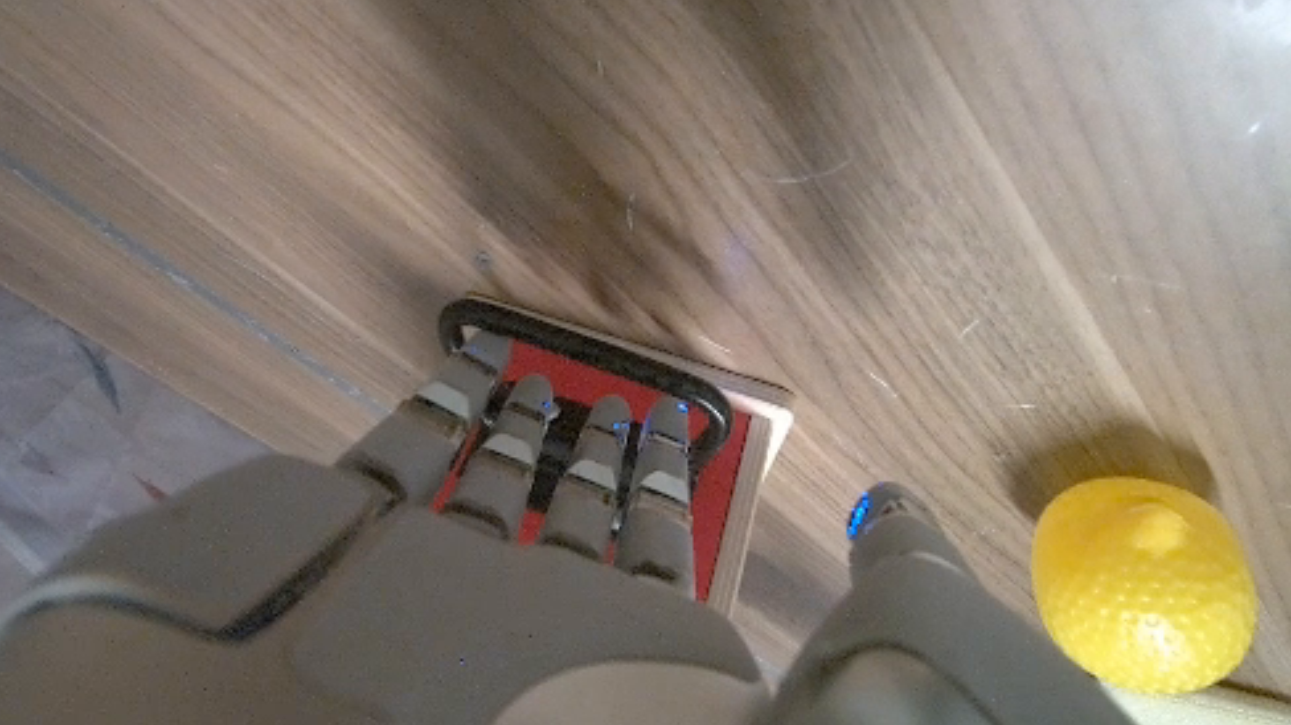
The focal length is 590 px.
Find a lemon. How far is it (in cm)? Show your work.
Location: (1141, 572)
Endpoints: (1144, 480), (1144, 691)
Size in the image = 691 - 480 = 211 px
Actual size: about 6.3 cm
Distance = focal length * actual size / size in the image = 590 * 6.3 / 211 = 17.6 cm
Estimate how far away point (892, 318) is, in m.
0.186
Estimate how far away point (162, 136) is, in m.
0.247
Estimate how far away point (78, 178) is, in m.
0.299
